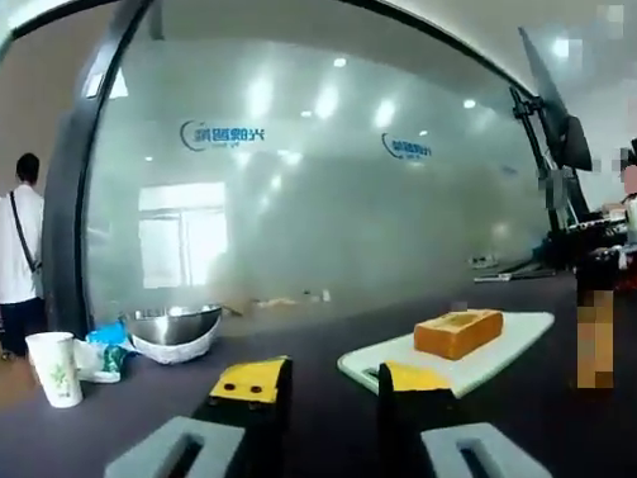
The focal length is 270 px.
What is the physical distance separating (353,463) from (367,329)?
0.39 metres

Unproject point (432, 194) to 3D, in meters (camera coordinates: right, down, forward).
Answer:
(0.433, -0.172, 0.948)

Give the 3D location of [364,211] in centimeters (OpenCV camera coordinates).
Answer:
(14.0, -8.6, 81.3)

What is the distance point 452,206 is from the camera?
38.92 inches

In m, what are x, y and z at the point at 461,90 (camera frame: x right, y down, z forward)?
(0.820, -0.872, 1.221)

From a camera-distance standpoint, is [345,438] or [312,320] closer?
[345,438]

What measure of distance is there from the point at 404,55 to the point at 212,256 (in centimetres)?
127.4

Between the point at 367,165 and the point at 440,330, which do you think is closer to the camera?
the point at 440,330

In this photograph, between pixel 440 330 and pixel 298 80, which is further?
pixel 298 80

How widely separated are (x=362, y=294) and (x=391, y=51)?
113.4 cm

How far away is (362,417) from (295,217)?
588mm

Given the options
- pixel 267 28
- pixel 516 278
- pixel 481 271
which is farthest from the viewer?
pixel 481 271

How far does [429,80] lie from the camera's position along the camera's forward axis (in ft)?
3.62

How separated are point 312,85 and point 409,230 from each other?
0.60m

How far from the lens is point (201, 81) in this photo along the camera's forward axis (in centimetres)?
66.8

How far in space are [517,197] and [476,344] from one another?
1484mm

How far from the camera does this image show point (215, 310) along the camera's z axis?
41.6 cm

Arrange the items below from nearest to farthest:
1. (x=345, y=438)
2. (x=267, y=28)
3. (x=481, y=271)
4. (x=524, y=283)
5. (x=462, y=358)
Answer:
(x=345, y=438), (x=462, y=358), (x=524, y=283), (x=267, y=28), (x=481, y=271)

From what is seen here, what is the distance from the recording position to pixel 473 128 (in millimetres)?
1176

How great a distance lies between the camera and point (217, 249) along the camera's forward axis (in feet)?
2.08

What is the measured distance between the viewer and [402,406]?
2.74 inches

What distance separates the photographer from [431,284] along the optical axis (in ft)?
2.89

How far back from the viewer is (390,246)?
0.83m
